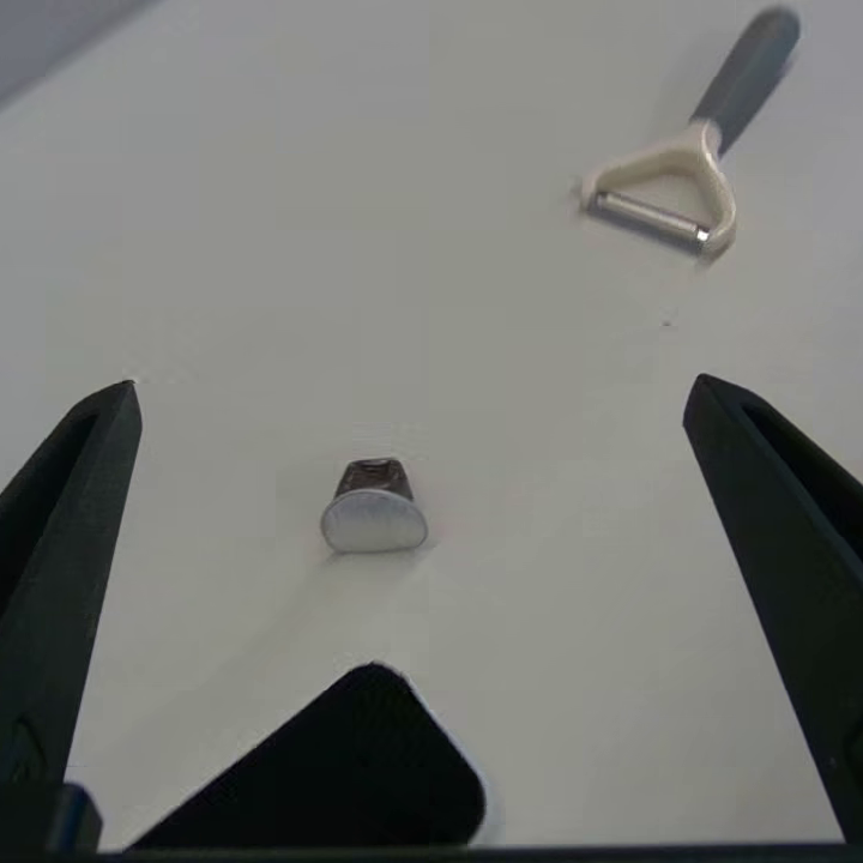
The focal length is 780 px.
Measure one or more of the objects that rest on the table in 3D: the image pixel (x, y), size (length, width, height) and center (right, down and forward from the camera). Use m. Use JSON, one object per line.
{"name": "vegetable peeler", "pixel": [752, 70], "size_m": [0.121, 0.064, 0.022], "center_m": [0.116, -0.141, 0.356]}

